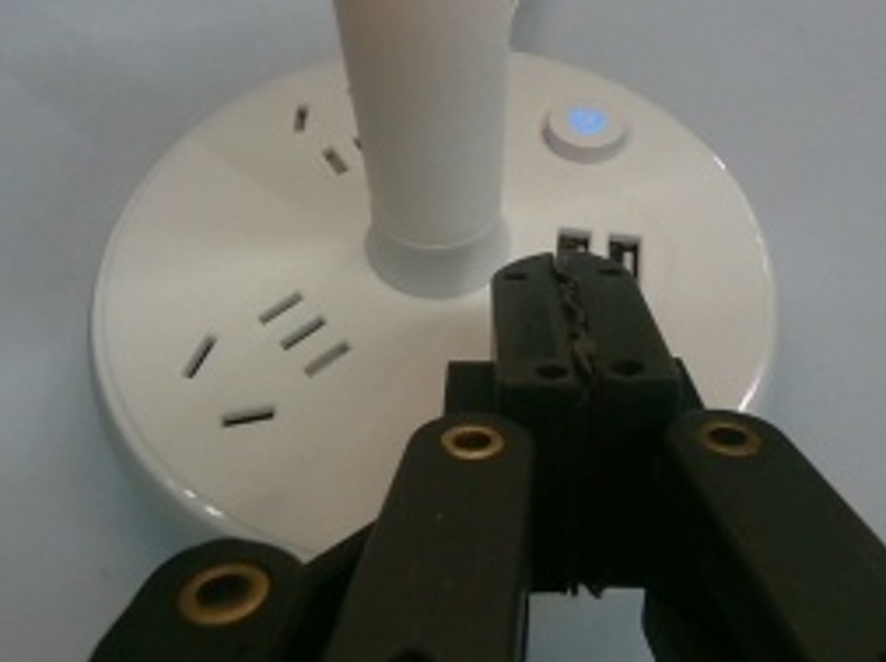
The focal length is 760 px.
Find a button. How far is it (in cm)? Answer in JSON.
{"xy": [583, 124], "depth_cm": 14.2}
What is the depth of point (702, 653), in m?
0.068
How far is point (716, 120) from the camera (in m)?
0.192
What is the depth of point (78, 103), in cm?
19.4
